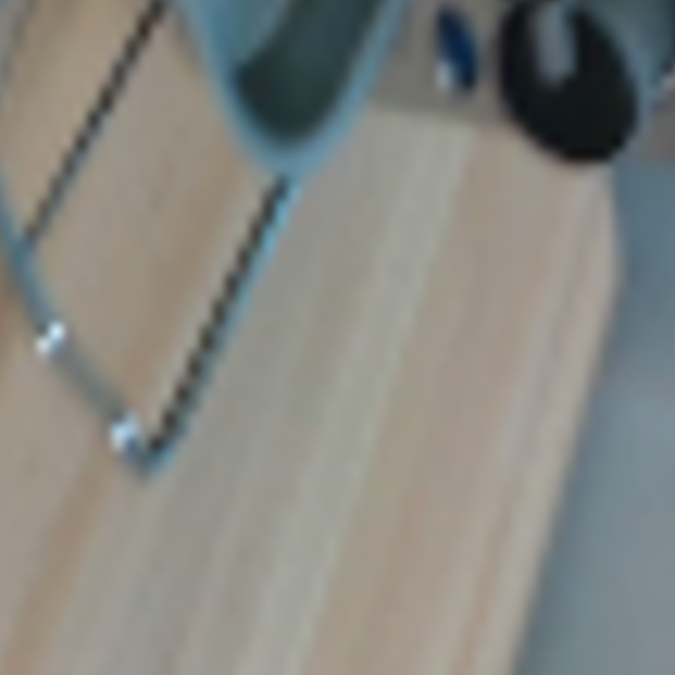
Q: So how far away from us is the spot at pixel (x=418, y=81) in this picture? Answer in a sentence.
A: The photo places the spot at pixel (x=418, y=81) at a depth of 356 millimeters.
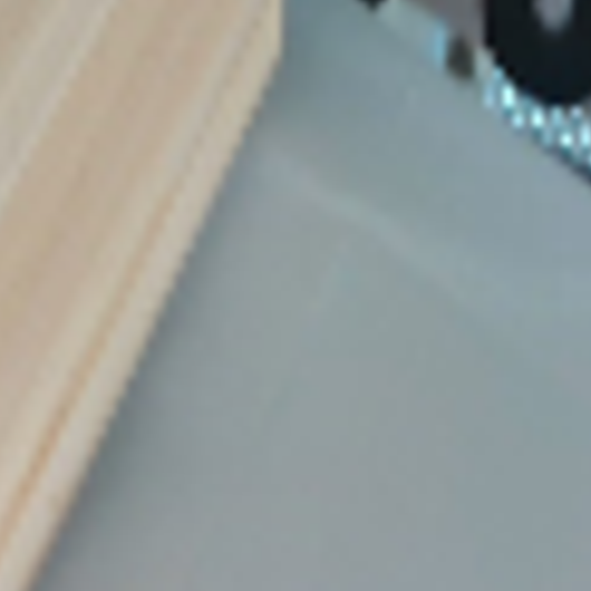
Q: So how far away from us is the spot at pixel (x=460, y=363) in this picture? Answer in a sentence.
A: The photo places the spot at pixel (x=460, y=363) at a depth of 804 millimeters.
